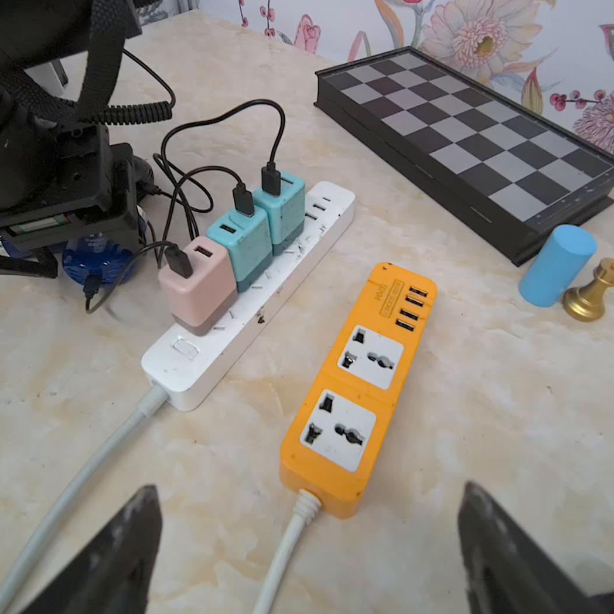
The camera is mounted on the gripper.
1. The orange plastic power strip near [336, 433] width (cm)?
The real width of the orange plastic power strip near [336, 433] is roughly 5 centimeters.
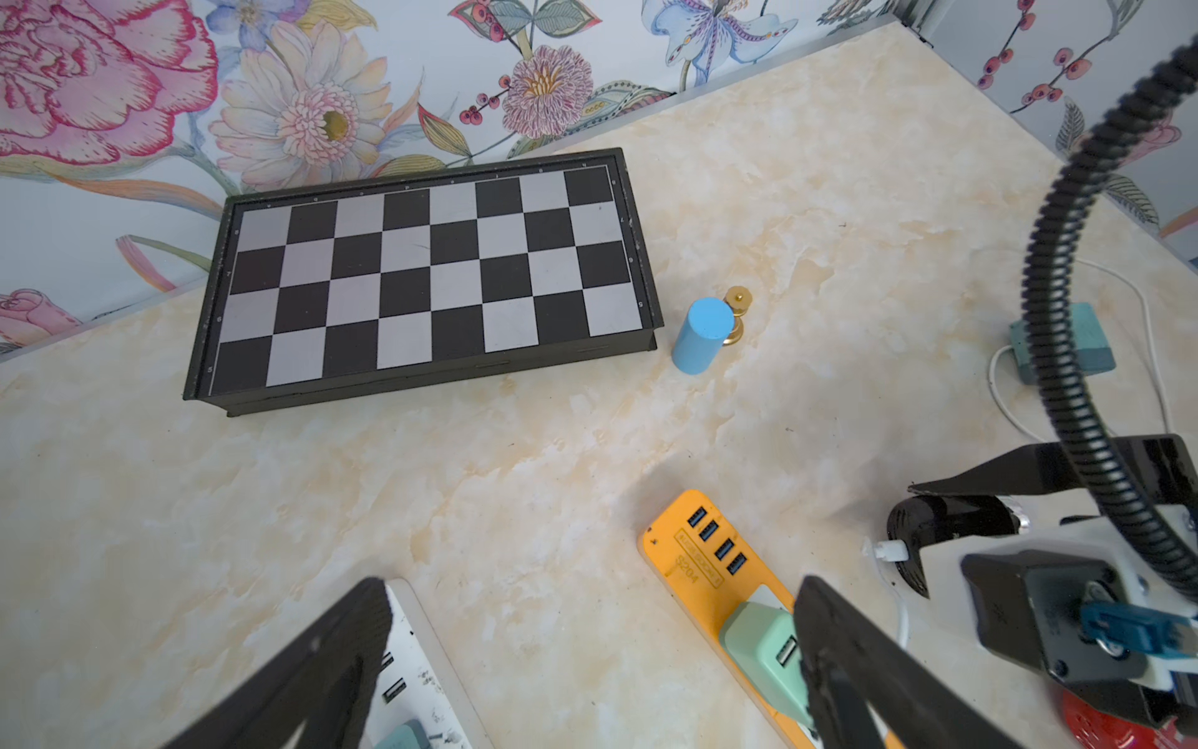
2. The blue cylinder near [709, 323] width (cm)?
The real width of the blue cylinder near [709, 323] is roughly 3 centimeters.
